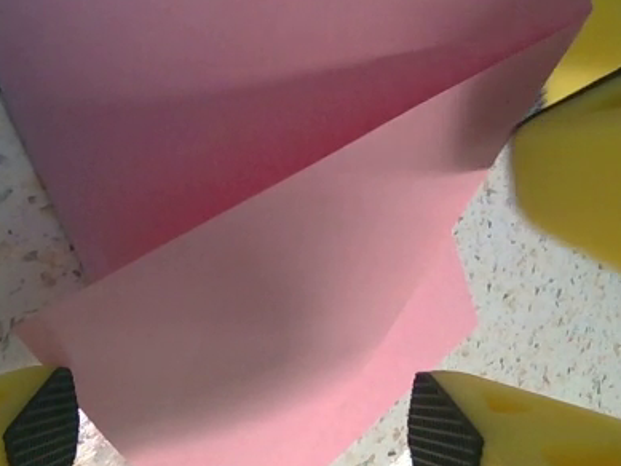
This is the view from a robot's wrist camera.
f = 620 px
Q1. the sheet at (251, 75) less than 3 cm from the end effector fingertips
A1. No

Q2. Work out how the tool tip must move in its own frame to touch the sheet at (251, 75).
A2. Right by 0.1 cm, up by 3.7 cm and forward by 4.0 cm

